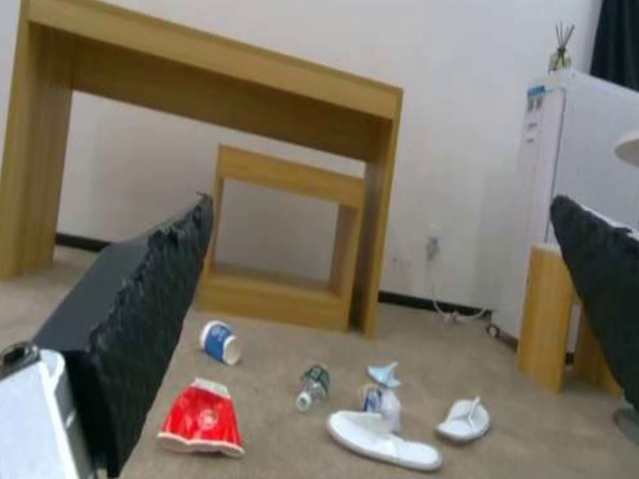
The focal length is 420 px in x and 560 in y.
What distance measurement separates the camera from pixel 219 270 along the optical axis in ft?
5.97

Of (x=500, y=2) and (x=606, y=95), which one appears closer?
(x=606, y=95)

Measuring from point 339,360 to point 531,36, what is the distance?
6.794 feet

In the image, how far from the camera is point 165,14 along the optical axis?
7.020 feet

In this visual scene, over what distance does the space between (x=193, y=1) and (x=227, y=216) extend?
0.86 metres

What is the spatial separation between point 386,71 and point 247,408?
68.99 inches

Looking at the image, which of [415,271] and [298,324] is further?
[415,271]

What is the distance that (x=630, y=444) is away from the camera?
4.137 ft

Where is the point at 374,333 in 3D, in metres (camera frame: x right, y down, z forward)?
(0.242, 0.310, 1.814)

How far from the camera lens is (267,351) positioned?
1.40 meters

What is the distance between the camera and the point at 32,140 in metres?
1.61

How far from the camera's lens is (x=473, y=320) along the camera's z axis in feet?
8.11

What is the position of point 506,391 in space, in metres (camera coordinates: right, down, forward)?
(0.687, 0.421, 1.483)

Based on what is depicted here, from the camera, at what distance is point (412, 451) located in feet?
3.12

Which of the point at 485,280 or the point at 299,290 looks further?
the point at 485,280

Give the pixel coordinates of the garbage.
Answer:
(200, 421)

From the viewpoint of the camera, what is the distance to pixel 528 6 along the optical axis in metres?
2.45

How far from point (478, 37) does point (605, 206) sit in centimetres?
106.3
